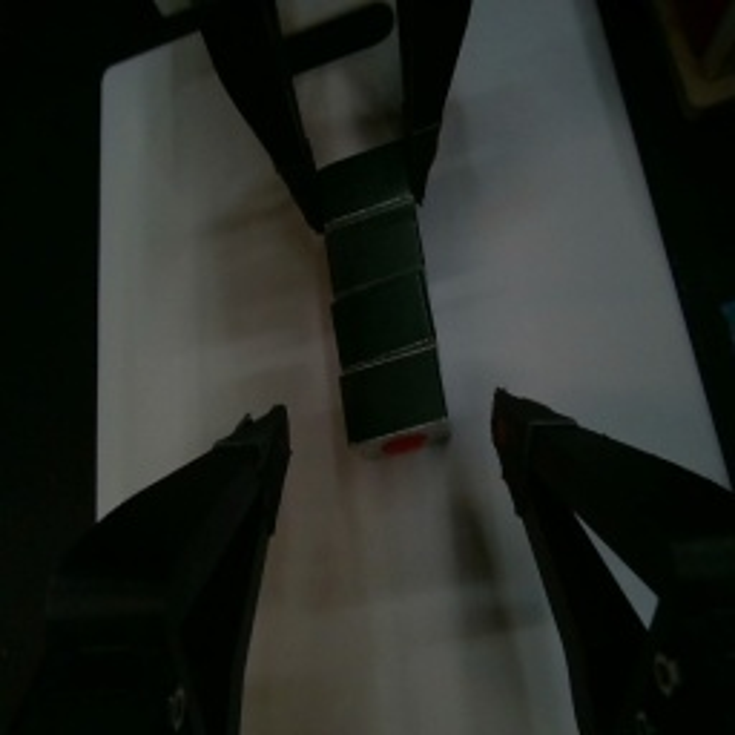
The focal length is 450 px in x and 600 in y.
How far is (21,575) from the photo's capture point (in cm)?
21.7

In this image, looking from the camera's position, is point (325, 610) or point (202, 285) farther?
point (202, 285)

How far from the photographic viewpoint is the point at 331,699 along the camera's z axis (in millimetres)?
171

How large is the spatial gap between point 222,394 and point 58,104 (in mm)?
216

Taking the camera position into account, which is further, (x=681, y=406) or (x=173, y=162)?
(x=173, y=162)

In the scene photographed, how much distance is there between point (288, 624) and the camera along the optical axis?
18.1cm

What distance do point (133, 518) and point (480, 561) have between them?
12.7cm

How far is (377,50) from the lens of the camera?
0.801 ft

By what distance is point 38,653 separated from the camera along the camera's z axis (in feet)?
0.672

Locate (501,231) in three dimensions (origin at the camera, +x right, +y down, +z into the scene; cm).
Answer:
(6.0, -4.6, 20.2)

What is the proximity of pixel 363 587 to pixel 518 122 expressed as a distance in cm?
17.4

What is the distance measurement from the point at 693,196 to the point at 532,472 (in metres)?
0.134

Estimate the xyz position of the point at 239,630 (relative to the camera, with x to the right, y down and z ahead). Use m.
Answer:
(-0.030, 0.046, 0.105)

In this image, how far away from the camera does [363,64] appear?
0.244 metres

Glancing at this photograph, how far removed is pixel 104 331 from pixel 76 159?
10.3 centimetres

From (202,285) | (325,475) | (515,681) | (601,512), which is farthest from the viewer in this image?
(202,285)

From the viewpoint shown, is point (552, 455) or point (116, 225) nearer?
point (552, 455)

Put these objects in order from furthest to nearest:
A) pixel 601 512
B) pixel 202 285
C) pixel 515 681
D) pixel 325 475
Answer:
pixel 202 285 → pixel 325 475 → pixel 515 681 → pixel 601 512

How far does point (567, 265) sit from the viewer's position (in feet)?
0.627

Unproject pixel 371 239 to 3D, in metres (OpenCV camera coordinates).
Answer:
(0.002, -0.036, 0.170)

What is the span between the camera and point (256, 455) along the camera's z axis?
0.113m

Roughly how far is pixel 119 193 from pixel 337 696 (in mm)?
238

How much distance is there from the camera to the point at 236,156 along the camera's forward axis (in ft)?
0.822
